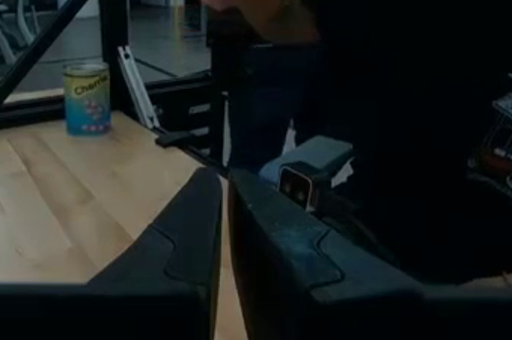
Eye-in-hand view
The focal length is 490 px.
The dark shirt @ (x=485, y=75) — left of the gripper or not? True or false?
false
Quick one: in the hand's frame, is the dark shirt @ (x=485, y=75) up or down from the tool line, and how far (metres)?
Down: 0.068 metres.
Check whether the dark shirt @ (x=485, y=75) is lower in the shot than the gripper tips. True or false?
False.
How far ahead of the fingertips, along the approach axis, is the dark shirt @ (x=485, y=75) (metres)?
Approximately 0.343 metres.
